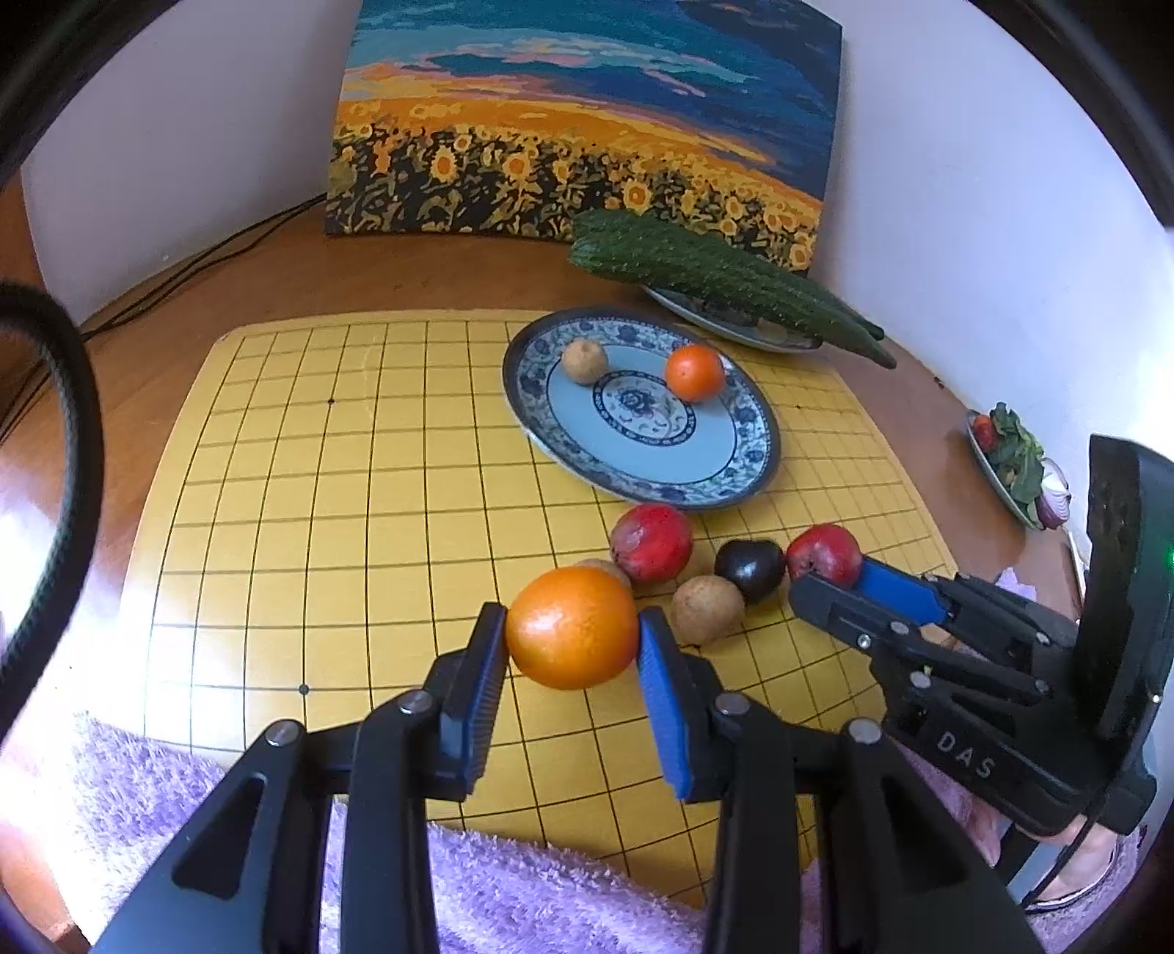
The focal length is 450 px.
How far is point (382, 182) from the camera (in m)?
0.287
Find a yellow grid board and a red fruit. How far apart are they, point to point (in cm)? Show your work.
Yellow grid board: pixel (348, 488), depth: about 17.0 cm
Red fruit: pixel (654, 534), depth: about 15.3 cm
Offset in the image plane: about 12.1 cm
Depth offset = 17.0 - 15.3 = 1.7 cm
Straight-line distance = sqrt(offset in the image plane^2 + depth offset^2) = sqrt(12.1^2 + 1.7^2) = 12.2 cm
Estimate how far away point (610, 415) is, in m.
0.220
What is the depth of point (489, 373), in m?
0.226
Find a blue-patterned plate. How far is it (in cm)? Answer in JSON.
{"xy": [621, 432], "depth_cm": 21.5}
